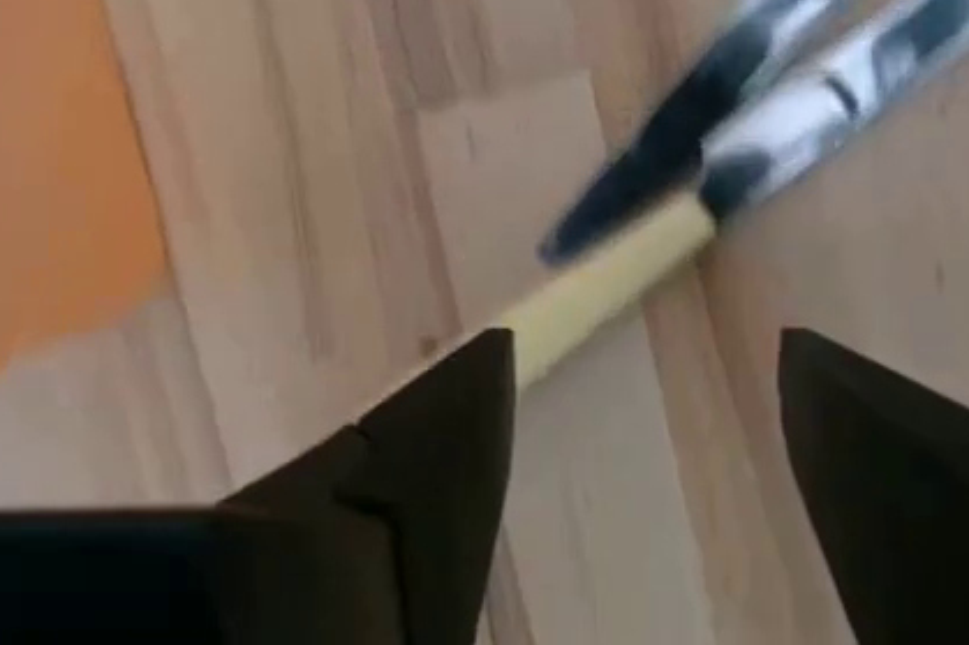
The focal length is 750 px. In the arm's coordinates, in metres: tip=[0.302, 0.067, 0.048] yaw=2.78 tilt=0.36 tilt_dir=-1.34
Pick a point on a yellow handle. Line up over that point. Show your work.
Yellow handle: pixel (600, 287)
Where the gripper would land: (683, 310)
Gap right in the image ≈ -0.018 m
Gap up in the image ≈ 0.005 m
Image right, in the arm's axes = (cos(yaw), sin(yaw)) = (cos(2.78), sin(2.78)) = (-0.935, 0.354)
Image up, in the arm's axes = (-sin(yaw), cos(yaw)) = (-0.354, -0.935)
Move = gap right × image right + gap up × image up = -0.018 × (-0.935, 0.354) + 0.005 × (-0.354, -0.935) = (0.015, -0.011) m
Target = tip + move = (0.302, 0.067) + (0.015, -0.011) = (0.317, 0.056) m
Length of the move = √(0.015² + (-0.011)²) = 0.019 m
Lined up before moving (within 0.02 m)? 0.019 < 0.02, so yes
